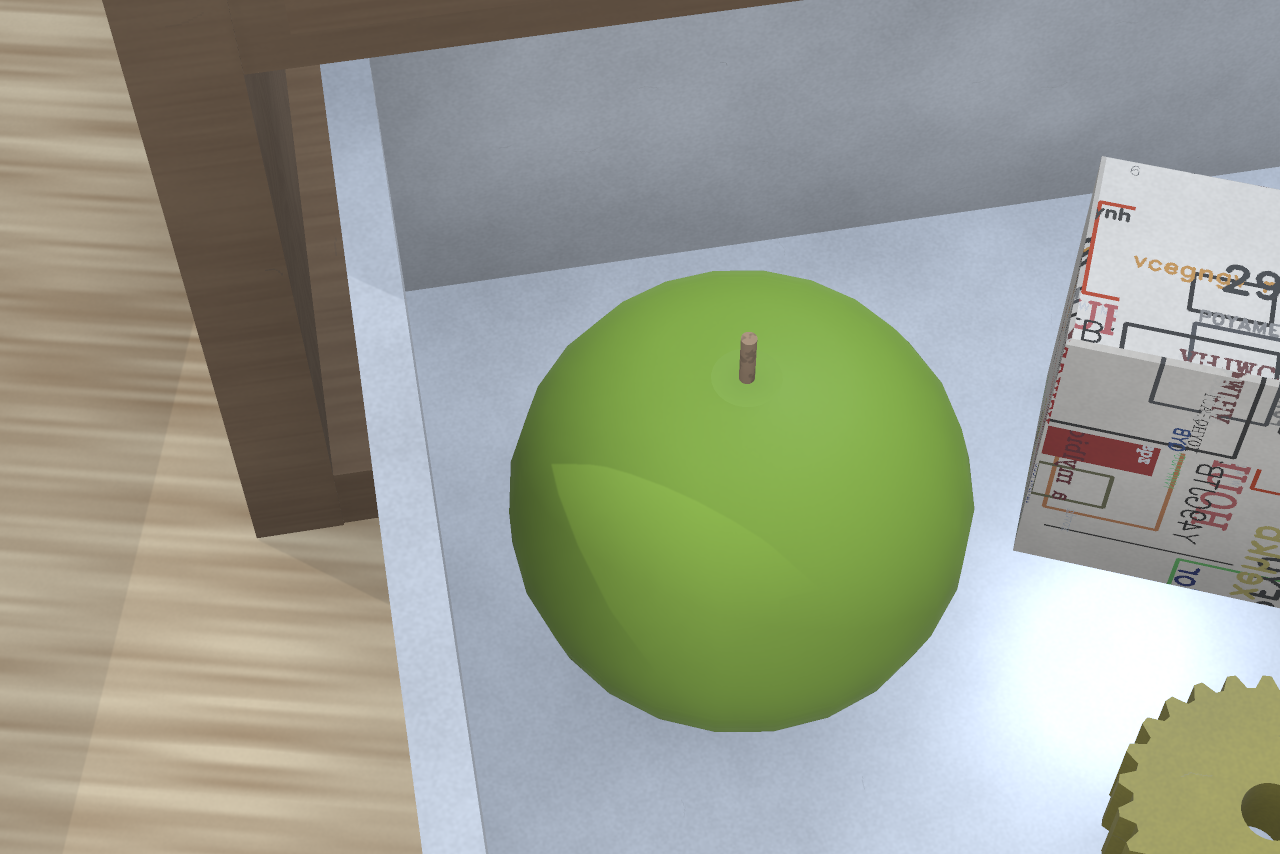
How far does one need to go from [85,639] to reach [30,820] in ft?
0.123

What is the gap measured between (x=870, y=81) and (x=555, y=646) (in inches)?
4.74

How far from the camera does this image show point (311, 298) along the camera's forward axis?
44.3cm

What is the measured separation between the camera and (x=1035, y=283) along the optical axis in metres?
0.444

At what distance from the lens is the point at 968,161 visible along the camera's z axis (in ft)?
1.448

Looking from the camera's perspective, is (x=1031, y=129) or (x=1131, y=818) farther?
(x=1031, y=129)

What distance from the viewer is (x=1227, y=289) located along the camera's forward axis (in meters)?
0.361

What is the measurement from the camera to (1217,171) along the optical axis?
1.504ft

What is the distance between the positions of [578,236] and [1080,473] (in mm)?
114

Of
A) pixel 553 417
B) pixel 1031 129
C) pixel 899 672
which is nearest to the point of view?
pixel 553 417

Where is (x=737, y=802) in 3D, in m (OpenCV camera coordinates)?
(0.017, 0.064, 0.382)

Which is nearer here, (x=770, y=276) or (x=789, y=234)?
(x=770, y=276)

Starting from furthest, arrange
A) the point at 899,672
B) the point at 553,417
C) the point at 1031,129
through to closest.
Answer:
the point at 1031,129, the point at 899,672, the point at 553,417

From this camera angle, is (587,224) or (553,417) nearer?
(553,417)

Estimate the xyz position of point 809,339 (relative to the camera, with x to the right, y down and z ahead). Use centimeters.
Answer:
(2.7, -1.4, 35.0)

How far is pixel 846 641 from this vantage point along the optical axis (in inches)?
13.60

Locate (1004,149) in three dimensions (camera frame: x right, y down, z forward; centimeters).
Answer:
(7.2, -5.5, 44.0)

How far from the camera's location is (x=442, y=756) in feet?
0.963

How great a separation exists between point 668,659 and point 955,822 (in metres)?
0.067

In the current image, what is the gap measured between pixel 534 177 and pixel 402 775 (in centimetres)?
11.4

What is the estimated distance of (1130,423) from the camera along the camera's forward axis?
1.208 feet

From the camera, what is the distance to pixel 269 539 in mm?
436

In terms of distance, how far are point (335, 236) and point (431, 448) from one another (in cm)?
5.9
